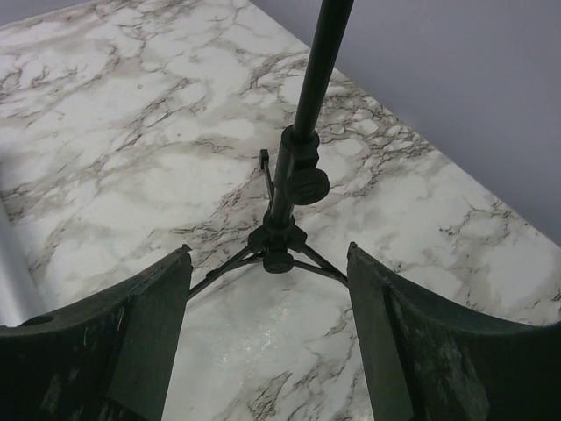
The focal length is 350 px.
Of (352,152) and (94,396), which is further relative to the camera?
(352,152)

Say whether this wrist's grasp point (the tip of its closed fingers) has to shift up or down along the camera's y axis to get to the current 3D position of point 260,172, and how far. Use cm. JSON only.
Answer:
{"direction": "up", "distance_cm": 6.0}

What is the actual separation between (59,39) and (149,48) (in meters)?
0.10

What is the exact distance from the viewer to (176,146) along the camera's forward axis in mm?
352

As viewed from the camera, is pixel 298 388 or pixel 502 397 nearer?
pixel 502 397

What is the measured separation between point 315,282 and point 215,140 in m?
0.18

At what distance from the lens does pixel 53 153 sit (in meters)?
0.33

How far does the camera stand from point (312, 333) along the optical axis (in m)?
0.28

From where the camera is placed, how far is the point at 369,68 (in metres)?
0.45

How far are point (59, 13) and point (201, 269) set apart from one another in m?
0.39

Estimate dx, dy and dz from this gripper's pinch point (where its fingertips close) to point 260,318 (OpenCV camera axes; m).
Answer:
(-0.012, 0.066, 0.129)

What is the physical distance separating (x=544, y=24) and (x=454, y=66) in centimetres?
8.5

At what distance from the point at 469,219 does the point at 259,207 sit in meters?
0.22

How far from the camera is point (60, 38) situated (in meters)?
0.41

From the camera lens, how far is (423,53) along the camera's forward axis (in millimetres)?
393

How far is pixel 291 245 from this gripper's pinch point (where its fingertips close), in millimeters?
100

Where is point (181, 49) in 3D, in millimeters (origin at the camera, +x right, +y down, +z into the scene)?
(-127, -204, 427)

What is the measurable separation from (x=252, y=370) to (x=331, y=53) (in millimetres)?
225

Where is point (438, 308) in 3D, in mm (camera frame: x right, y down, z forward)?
(38, 23, 82)

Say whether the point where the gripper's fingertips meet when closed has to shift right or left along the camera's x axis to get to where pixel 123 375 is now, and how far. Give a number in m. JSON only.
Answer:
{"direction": "left", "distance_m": 0.035}

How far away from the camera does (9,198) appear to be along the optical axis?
0.30 meters

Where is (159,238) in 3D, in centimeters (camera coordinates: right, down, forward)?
(-10.8, 2.2, 30.0)

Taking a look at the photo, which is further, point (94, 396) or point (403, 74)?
point (403, 74)

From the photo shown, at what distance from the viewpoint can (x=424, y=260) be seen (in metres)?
0.33

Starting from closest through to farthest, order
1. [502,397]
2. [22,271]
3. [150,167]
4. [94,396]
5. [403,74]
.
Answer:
[502,397] < [94,396] < [22,271] < [150,167] < [403,74]

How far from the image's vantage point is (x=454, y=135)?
416 millimetres

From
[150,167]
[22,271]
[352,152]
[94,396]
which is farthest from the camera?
[352,152]
